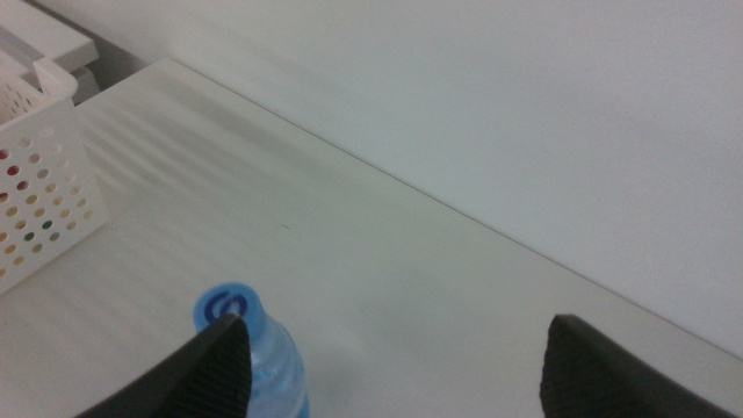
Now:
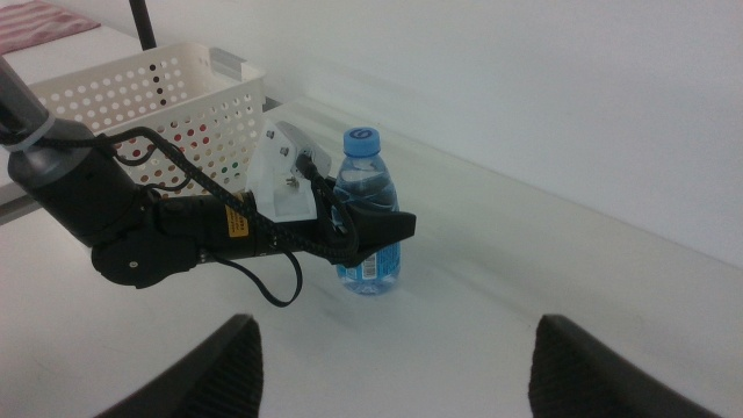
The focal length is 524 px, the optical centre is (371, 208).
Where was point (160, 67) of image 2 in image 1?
out of view
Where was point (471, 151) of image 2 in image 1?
[400, 164]
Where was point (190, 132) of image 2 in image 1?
out of view
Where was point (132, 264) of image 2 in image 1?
moved
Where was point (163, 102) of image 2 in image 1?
out of view
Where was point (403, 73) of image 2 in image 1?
[303, 52]
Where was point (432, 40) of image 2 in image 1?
[343, 14]
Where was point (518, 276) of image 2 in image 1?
[465, 386]
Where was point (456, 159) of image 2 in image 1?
[381, 172]
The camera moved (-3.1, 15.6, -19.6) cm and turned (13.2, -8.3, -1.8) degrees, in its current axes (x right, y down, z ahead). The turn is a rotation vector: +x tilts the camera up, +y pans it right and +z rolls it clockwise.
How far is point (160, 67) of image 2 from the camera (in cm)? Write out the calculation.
Match in image 1: out of view, so can't triangulate
Depth by eye ≈ 70.5 cm
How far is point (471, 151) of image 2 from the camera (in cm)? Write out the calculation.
Match in image 1: (400, 164)
Lens distortion: small
Without the rotation = (400, 164) rotated by (-13.2, 8.3, 1.8) degrees = (478, 288)
Shift in y = 288 − 151 = 137 px
Pixels from centre = 288 − 208 = 80 px
Depth = (focal length × move down − pixels from centre × move ahead) / shift = (524 × 15.6 − 80 × (-19.6)) / 137 = (8174.4 − (-1568)) / 137 = 9742.4 / 137 = 71.1 cm
